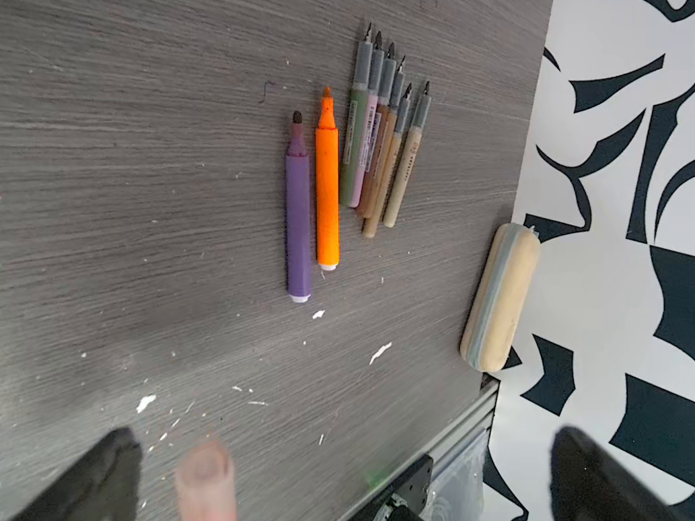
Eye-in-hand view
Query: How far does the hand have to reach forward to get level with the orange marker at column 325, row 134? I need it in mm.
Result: 229 millimetres
